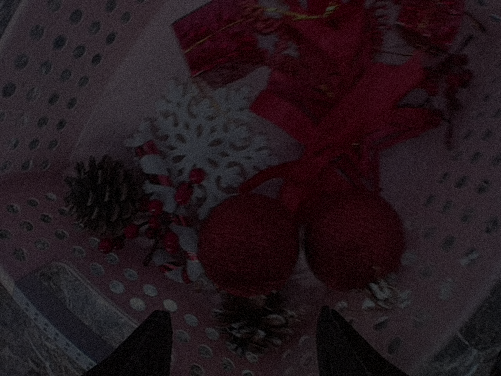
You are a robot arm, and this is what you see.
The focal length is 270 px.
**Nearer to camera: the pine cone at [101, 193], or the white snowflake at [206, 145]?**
The pine cone.

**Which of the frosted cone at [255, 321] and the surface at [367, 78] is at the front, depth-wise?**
The surface at [367, 78].

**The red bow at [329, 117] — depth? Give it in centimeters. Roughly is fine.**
Roughly 13 centimeters.

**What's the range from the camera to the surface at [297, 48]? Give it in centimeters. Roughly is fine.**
Roughly 13 centimeters.

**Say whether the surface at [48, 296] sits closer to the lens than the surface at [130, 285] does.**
Yes.

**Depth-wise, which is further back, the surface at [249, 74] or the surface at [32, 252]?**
The surface at [249, 74].

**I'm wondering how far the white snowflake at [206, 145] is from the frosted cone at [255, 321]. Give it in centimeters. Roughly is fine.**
Roughly 10 centimeters.

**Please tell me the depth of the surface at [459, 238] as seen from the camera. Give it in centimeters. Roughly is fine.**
Roughly 8 centimeters.

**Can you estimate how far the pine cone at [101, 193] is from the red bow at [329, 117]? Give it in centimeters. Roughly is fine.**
Roughly 12 centimeters.

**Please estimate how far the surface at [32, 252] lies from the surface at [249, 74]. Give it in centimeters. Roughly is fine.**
Roughly 15 centimeters.

